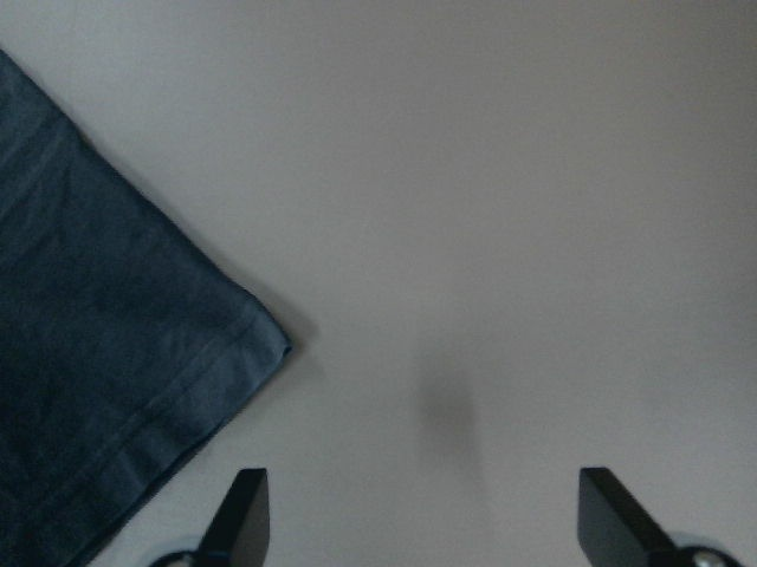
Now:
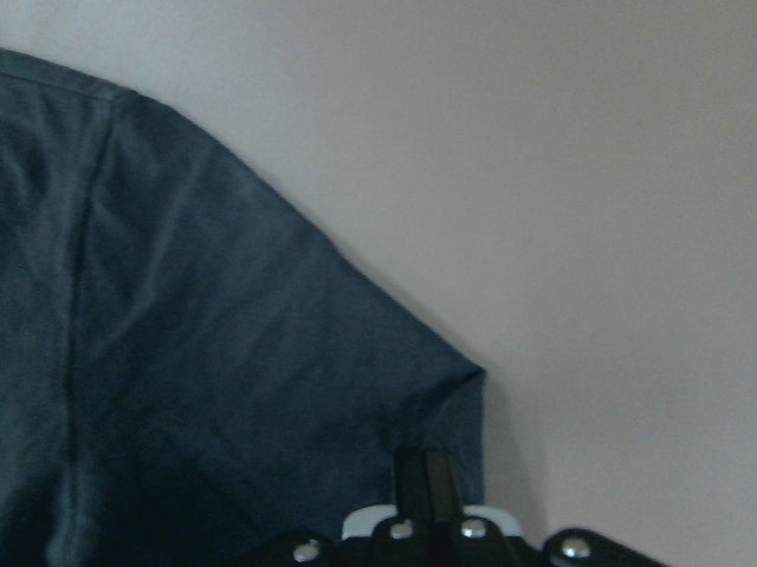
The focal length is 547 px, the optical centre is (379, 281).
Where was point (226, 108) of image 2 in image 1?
[22, 39]
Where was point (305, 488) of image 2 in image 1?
[42, 341]
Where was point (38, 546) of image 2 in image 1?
out of view
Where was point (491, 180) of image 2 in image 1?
[220, 99]
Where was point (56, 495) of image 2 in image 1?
out of view
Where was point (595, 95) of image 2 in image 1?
[310, 31]
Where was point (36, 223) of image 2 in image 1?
out of view
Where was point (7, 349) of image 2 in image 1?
out of view
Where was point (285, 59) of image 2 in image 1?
out of view
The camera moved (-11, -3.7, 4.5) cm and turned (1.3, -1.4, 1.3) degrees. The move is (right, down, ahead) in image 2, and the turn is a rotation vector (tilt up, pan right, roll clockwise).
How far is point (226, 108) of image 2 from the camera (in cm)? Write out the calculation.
In image 1: (22, 39)
Lens distortion: small
With the camera's turn undone = (22, 39) rotated by (-1.3, 1.4, -1.3) degrees = (39, 65)
Disparity in x = 39 − 226 = -187 px
Pixels from centre = 39 − 379 = -340 px
Depth = (focal length × move right − pixels from centre × move ahead) / disparity = (547 × (-11) − (-340) × 4.5) / (-187) = (-6017 − (-1530)) / (-187) = -4487 / (-187) = 24.0 cm
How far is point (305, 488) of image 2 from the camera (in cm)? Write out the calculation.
In image 1: (42, 341)
Lens distortion: small
With the camera's turn undone = (42, 341) rotated by (-1.3, 1.4, -1.3) degrees = (61, 360)
Disparity in x = 61 − 305 = -244 px
Pixels from centre = 61 − 379 = -318 px
Depth = (focal length × move right − pixels from centre × move ahead) / disparity = (547 × (-11) − (-318) × 4.5) / (-244) = (-6017 − (-1431)) / (-244) = -4586 / (-244) = 18.8 cm
